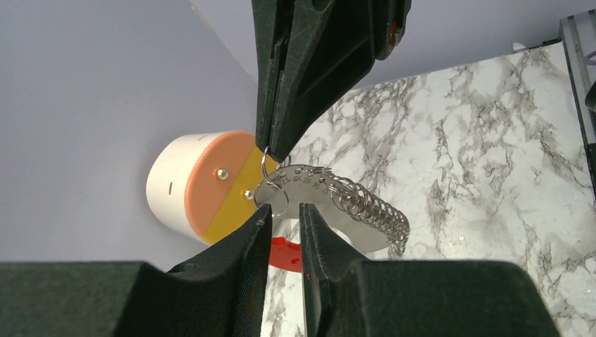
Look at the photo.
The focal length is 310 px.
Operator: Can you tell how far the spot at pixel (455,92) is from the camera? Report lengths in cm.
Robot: 63.6 cm
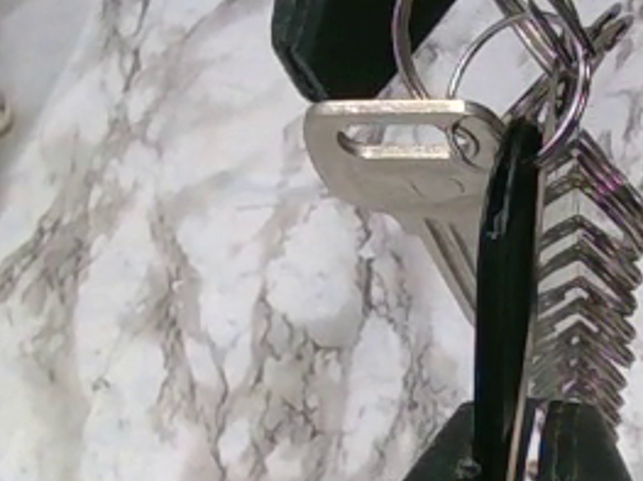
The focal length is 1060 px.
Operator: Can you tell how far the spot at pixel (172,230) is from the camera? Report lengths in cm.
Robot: 54.7 cm
